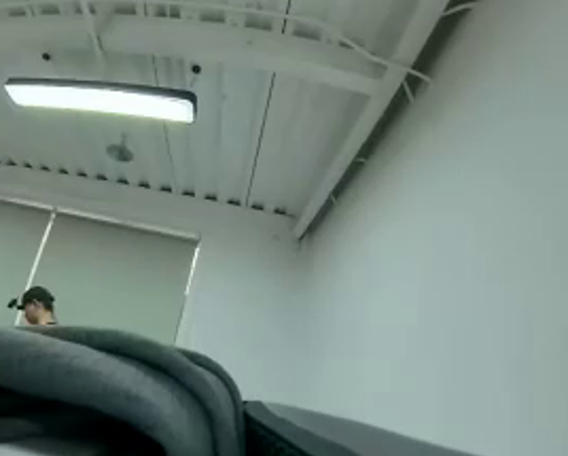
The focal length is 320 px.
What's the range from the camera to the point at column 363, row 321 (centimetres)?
The camera is 156.7 cm from the point at column 363, row 321.
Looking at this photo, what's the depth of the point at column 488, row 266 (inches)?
I'd say 33.3 in.
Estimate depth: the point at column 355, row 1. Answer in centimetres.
Its depth is about 122.3 cm.
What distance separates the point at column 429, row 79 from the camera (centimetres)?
That's 132.2 cm.
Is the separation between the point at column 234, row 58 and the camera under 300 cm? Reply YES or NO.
YES
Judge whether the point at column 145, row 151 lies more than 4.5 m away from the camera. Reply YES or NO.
NO
